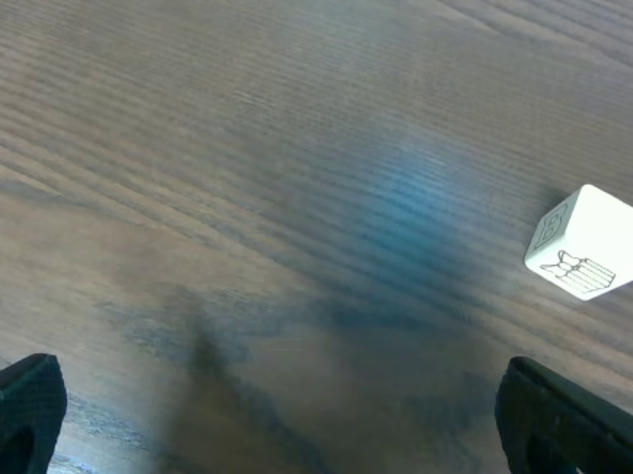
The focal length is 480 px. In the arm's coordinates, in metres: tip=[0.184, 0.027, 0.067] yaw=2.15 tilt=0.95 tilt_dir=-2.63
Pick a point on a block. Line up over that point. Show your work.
Block: at (591, 239)
Where the gripper would land: (250, 415)
Offset right in the picture ~ 0.126 m
Offset up in the picture ~ 0.061 m
Picture right, in the arm's axes = (cos(yaw), sin(yaw)) = (cos(2.15), sin(2.15)) = (-0.547, 0.837)
Picture up, in the arm's axes = (-sin(yaw), cos(yaw)) = (-0.837, -0.547)
Move = offset right * picture right + offset up * picture up = 0.126 * (-0.547, 0.837) + 0.061 * (-0.837, -0.547) = (-0.120, 0.072) m
Target = tip + move = (0.184, 0.027) + (-0.120, 0.072) = (0.064, 0.099) m
Distance to move = sqrt((-0.120)**2 + 0.072**2) = 0.140 m
Lined up to begin with (within 0.02 m)? 0.140 >= 0.02, so no
